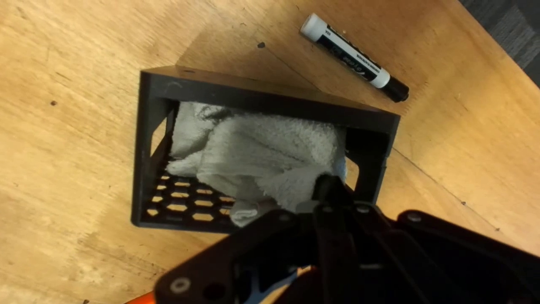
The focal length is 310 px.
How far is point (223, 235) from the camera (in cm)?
31.5
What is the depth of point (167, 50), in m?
0.260
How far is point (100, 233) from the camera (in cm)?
29.4
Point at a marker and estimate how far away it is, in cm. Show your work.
Position in the image: (355, 57)
Opposite edges: (305, 21), (407, 98)
Size in pixels = √((407 − 305)² + (98 − 21)²) = 128 px
Real size ≈ 11.9 cm
Distance from the camera = focal length × real size / size in pixels = 310 × 11.9 / 128 = 28.8 cm
